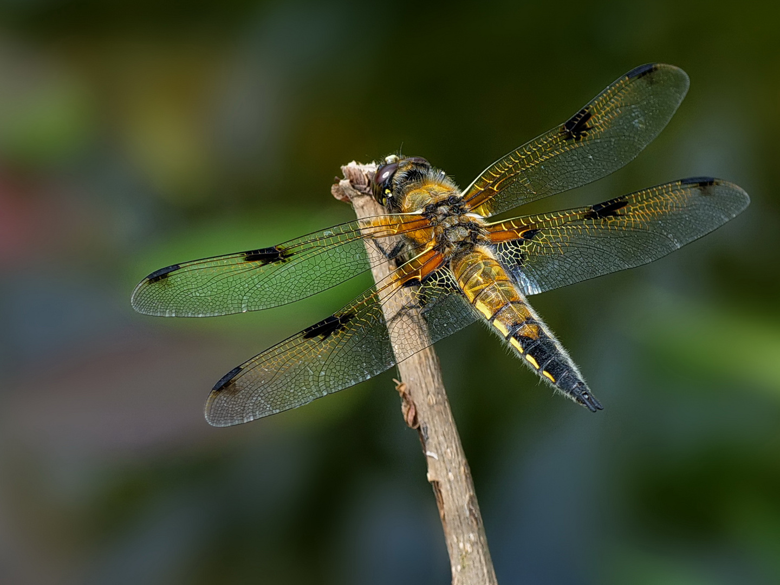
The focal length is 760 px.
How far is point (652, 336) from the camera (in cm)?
11.6
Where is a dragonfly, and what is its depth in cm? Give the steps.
Pixel: (454, 255)
Opposite edges: (140, 311), (735, 185)
Apparent size = √((735 - 140)² + (311 - 185)²) = 608 px
Real size ≈ 7.5 cm
Distance from the camera = focal length · real size / apparent size = 760 · 7.5 / 608 = 9.4 cm
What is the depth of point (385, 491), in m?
0.111
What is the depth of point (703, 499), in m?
0.104
